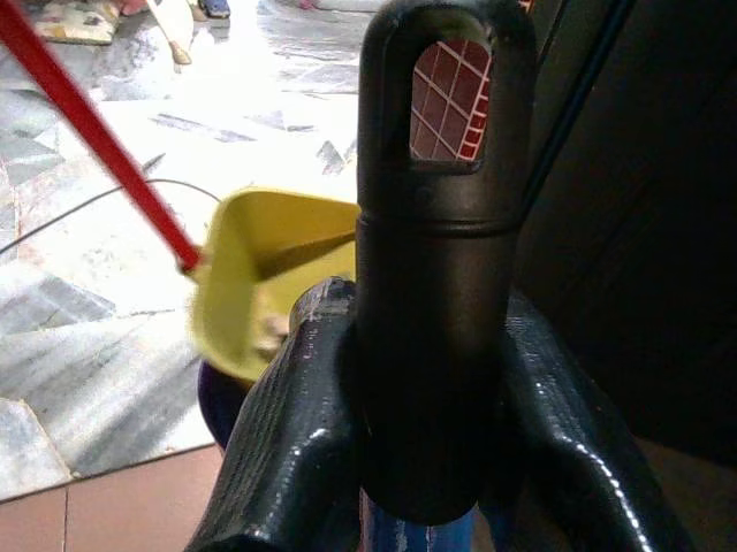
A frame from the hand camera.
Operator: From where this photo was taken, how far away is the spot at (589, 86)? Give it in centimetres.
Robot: roughly 52.4 cm
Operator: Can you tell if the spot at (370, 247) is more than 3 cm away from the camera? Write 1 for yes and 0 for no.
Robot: 1
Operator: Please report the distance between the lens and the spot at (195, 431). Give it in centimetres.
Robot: roughly 81.5 cm
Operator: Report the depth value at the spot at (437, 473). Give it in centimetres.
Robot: roughly 7.0 cm
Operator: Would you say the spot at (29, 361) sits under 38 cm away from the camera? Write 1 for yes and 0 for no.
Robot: 0
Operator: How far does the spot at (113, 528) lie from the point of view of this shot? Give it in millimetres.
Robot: roughly 697 mm
